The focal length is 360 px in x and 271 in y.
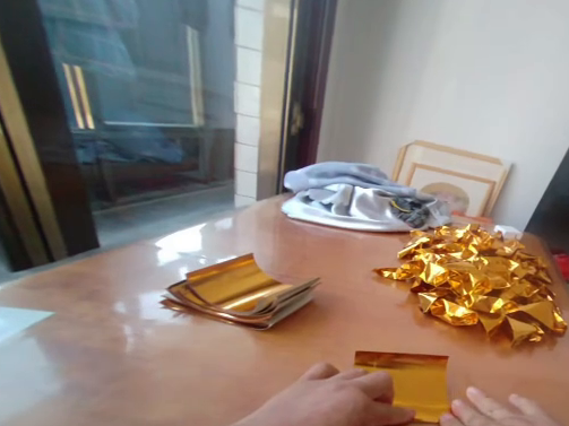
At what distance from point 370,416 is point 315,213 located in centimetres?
74.5

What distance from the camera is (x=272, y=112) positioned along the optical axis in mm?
1544

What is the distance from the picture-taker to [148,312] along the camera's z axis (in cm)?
52.2

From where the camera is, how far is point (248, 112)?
1643 mm

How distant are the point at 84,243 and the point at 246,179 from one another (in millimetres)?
891

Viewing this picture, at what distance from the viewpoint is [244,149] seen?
172.9cm

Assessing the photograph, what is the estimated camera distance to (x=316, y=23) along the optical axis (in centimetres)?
135.6

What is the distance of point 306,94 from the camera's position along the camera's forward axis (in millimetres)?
1480

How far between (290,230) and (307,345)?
3.994 ft

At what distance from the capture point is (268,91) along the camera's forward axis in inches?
60.16

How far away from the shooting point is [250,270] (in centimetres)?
57.4

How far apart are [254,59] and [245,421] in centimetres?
151.3

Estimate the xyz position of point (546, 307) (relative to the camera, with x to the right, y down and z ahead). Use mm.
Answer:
(381, 181, 437)

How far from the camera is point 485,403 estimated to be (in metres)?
0.27

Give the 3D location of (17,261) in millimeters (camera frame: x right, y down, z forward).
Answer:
(-487, 150, 980)

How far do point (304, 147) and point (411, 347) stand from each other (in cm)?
125.3

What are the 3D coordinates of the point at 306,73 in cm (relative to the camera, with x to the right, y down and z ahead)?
(10.3, -61.3, 144.8)
